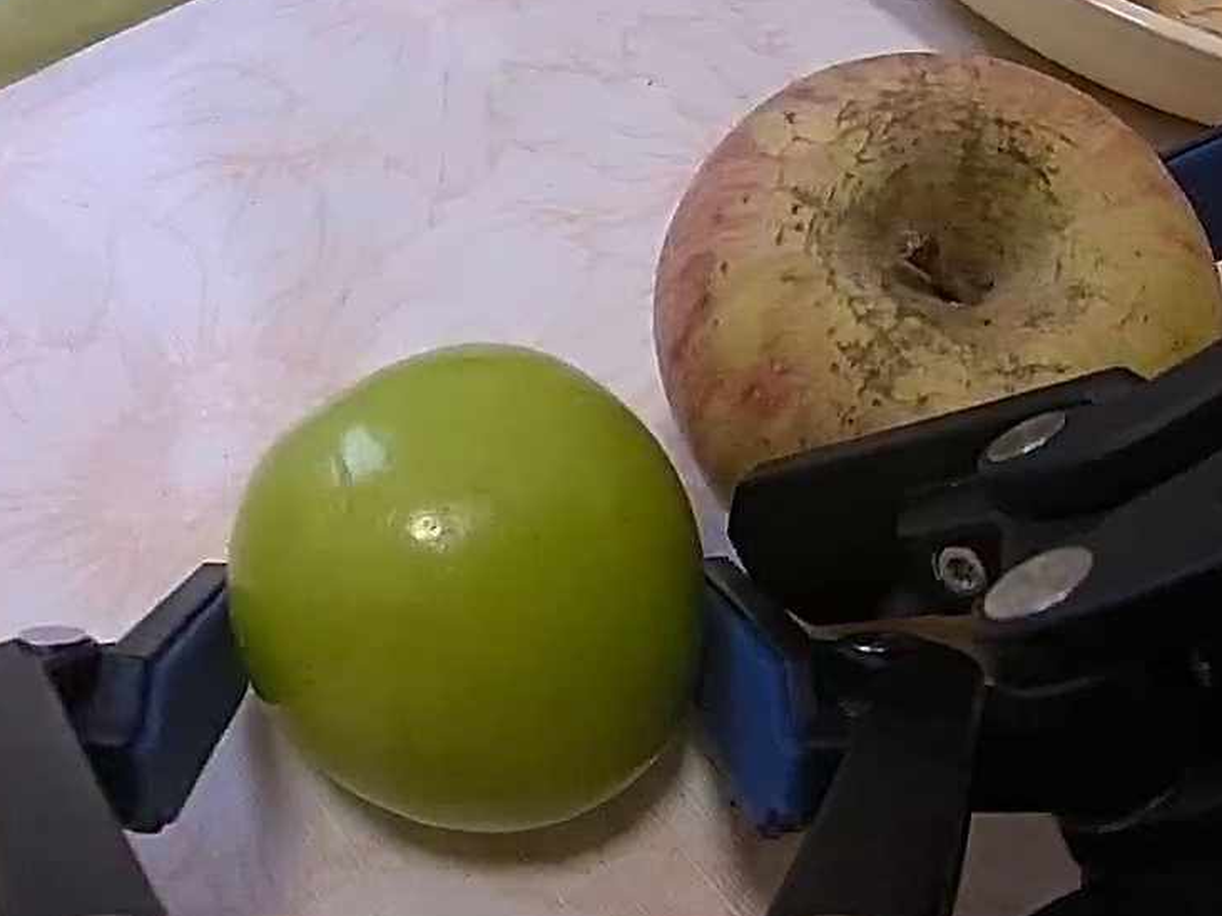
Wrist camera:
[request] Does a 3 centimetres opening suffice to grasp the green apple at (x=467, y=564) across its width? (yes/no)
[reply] no
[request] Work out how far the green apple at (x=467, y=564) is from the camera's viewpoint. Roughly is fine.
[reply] 12 centimetres
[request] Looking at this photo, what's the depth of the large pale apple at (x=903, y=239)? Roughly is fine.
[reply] 13 centimetres
